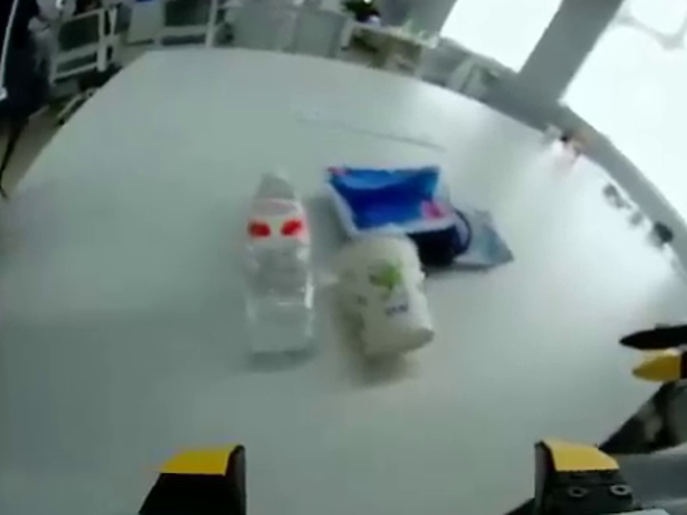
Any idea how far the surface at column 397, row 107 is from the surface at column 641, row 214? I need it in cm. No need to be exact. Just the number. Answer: 136
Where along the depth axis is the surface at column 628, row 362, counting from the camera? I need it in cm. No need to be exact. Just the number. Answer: 35
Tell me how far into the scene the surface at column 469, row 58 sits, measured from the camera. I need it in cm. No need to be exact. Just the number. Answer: 256
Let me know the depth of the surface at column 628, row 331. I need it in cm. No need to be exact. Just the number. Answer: 40
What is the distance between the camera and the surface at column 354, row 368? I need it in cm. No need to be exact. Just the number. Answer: 24
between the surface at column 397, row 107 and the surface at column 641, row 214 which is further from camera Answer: surface at column 641, row 214
